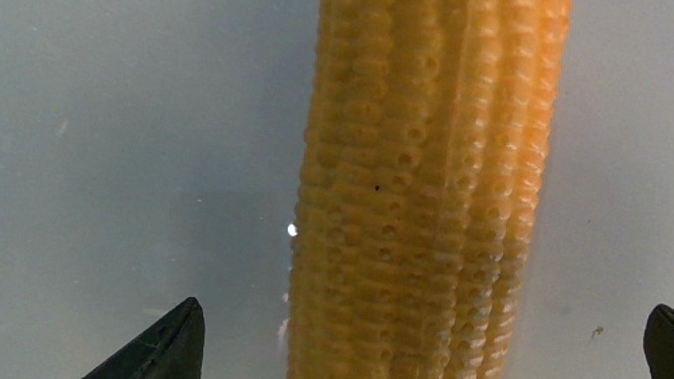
The TCP reaches the corn at column 427, row 182 after a tool-frame translation of 0 cm right, 3 cm up and 0 cm forward.
